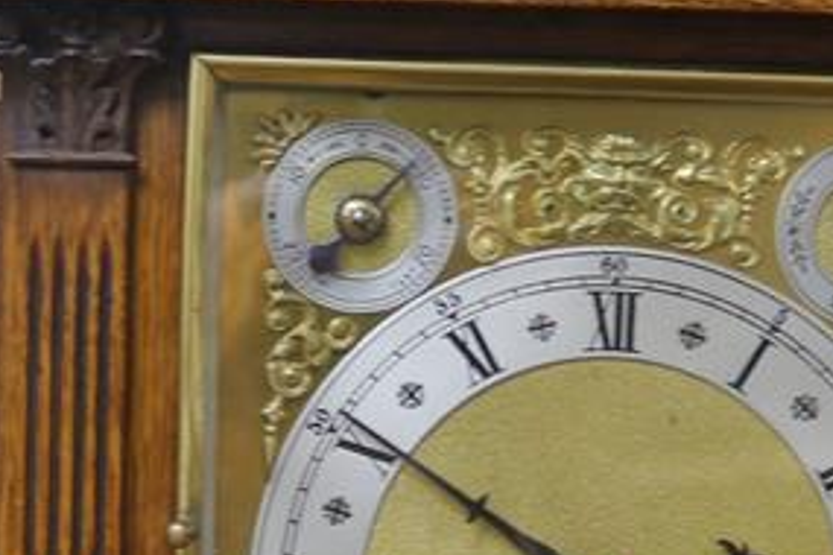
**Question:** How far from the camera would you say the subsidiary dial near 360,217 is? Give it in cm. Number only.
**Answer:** 87.0

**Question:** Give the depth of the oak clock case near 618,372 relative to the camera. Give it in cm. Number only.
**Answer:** 87.5

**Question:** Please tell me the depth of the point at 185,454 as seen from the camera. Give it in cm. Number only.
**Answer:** 86.9

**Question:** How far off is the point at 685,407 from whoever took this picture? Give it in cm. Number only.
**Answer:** 87.6

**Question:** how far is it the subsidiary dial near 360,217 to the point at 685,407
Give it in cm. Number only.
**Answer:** 8.1

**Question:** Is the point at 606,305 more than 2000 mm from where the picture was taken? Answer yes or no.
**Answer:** No

